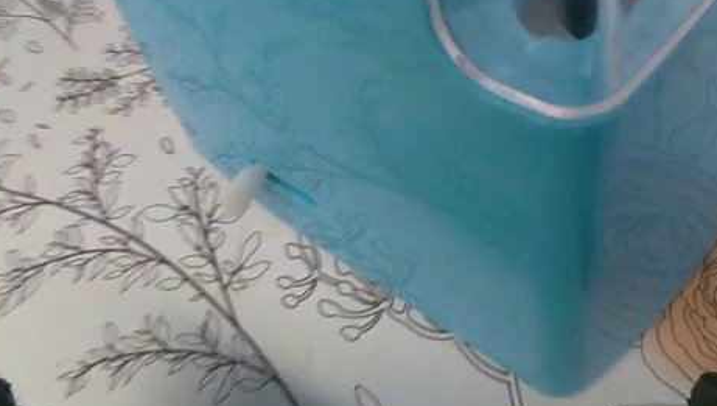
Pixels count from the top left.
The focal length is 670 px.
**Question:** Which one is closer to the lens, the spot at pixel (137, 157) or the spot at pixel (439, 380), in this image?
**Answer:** The spot at pixel (439, 380)

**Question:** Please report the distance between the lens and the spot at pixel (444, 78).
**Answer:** 2.7in

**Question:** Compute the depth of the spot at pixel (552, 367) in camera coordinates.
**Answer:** 4.1in

